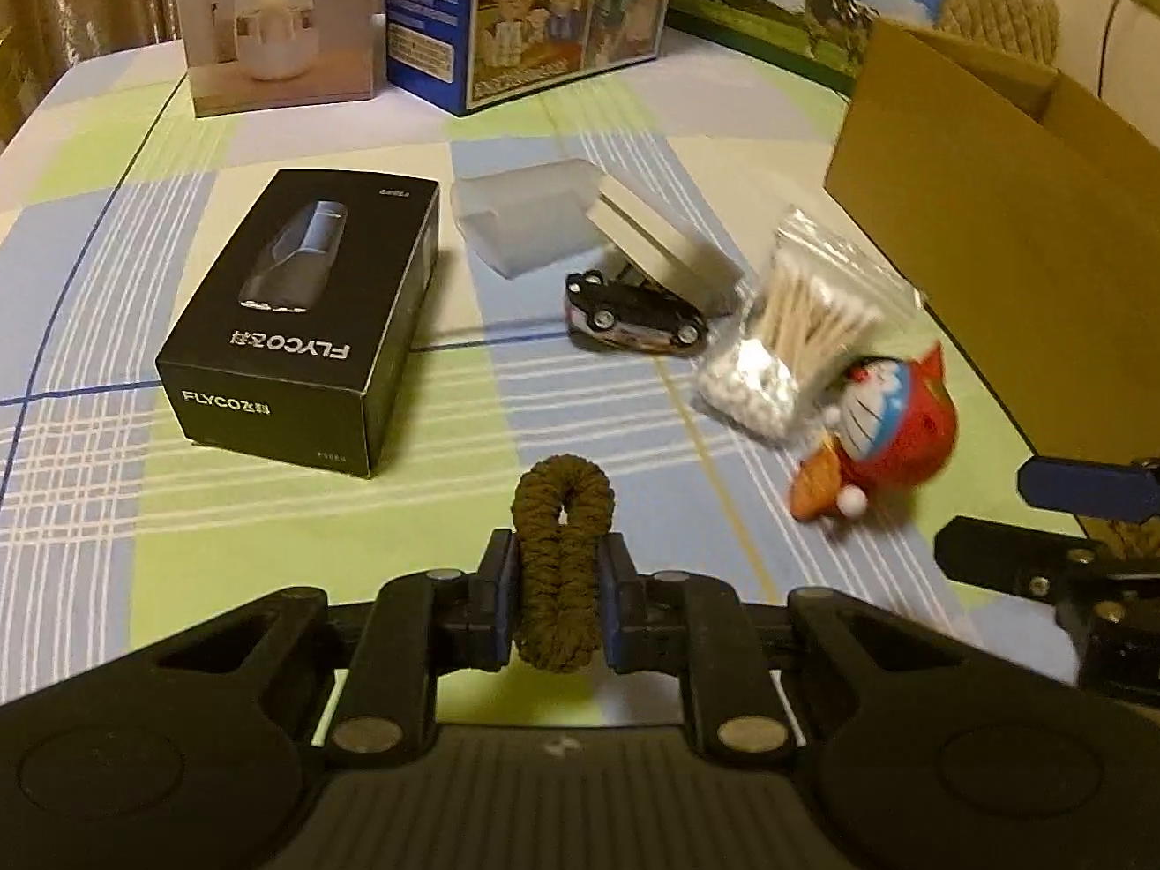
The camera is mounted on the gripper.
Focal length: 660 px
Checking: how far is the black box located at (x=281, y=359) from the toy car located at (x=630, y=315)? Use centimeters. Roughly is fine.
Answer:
14
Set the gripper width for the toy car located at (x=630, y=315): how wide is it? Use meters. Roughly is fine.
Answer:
0.03
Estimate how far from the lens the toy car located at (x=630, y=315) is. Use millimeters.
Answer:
267
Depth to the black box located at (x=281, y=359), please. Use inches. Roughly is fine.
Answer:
8
